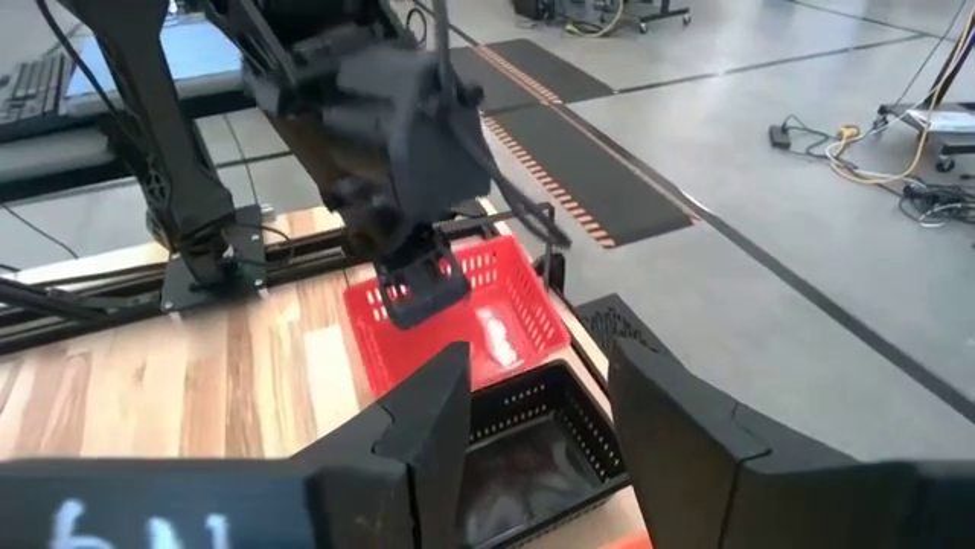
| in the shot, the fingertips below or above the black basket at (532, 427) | above |
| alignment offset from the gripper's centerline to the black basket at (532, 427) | right 20 millimeters and down 223 millimeters |
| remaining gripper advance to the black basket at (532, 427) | 265 millimeters |
